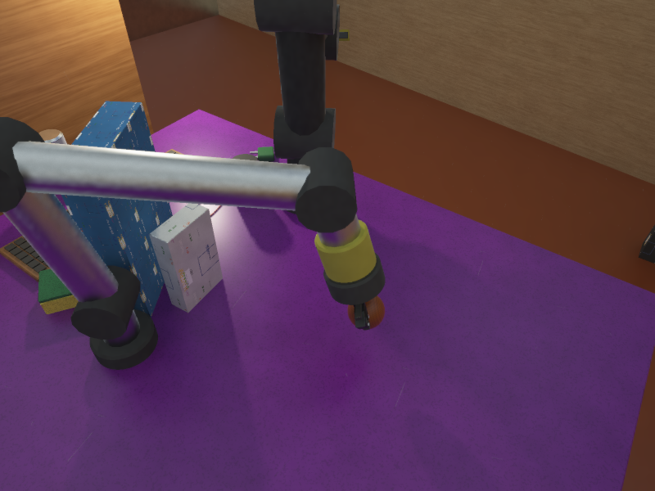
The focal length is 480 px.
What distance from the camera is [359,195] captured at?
1062 millimetres

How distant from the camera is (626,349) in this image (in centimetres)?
78.0

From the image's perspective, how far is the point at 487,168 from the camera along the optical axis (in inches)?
107.24

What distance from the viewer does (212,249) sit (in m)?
0.813

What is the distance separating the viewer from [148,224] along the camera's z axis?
784mm

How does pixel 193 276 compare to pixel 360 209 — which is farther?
pixel 360 209

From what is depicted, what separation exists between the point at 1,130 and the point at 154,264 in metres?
0.343

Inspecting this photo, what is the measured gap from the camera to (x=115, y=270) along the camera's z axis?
0.695 m

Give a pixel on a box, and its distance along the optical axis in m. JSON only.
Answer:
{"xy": [187, 255], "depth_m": 0.759}

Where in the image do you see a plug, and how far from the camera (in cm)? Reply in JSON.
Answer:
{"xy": [264, 154], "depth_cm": 113.9}

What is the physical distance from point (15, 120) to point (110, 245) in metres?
0.215

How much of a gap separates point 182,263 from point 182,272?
17 millimetres

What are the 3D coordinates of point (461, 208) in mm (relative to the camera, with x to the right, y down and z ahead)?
(691, -192, 2464)

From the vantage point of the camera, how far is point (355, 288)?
0.640 m

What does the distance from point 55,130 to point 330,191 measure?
2.419 ft

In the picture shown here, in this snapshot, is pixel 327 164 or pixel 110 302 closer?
pixel 327 164

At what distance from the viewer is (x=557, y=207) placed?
97.74 inches

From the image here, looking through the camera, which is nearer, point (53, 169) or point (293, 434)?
point (53, 169)

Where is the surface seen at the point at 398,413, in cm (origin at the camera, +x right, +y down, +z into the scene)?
(10.3, 24.4, 69.4)
